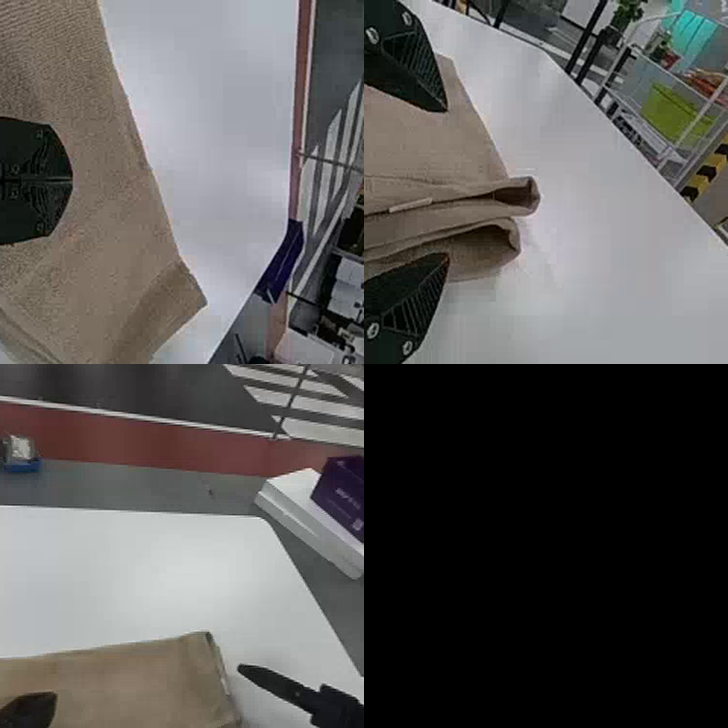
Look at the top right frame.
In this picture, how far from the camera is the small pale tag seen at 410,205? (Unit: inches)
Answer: 10 in
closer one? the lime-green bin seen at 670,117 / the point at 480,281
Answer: the point at 480,281
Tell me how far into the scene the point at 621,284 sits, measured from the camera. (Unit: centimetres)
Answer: 32 cm
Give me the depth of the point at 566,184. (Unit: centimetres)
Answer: 43 cm
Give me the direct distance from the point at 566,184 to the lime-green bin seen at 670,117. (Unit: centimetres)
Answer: 143 cm
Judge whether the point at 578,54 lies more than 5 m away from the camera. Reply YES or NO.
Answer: NO
